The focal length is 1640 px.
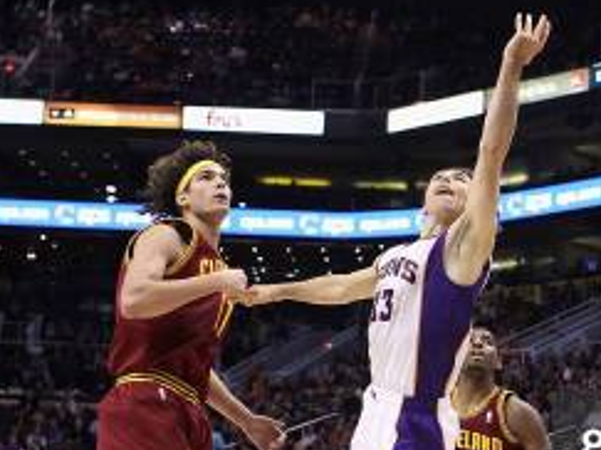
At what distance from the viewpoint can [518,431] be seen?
770 centimetres

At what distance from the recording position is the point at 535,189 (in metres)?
35.3

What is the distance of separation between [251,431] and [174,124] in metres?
30.0

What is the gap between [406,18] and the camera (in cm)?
3987

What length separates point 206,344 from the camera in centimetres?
632

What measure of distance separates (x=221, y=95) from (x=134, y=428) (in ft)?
103

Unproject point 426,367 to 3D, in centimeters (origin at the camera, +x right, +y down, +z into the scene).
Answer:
(49, 55, 635)

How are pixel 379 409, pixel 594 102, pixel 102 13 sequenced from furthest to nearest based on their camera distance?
pixel 102 13
pixel 594 102
pixel 379 409

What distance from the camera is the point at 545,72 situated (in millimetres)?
33729

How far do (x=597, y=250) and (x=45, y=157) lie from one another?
13.5 meters

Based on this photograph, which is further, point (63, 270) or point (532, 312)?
point (63, 270)

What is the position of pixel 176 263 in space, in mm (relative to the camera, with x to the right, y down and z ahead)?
(-459, 144, 6164)

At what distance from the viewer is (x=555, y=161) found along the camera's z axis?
39604mm

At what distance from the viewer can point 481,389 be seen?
789 cm

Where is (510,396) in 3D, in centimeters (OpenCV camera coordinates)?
(101, 82, 779)

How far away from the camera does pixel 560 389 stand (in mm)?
26047

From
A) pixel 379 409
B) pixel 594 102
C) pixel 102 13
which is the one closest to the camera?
pixel 379 409

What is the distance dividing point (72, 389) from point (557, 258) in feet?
41.0

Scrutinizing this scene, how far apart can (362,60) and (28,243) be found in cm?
974

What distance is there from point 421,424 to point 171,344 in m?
1.00

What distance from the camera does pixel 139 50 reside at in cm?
3829
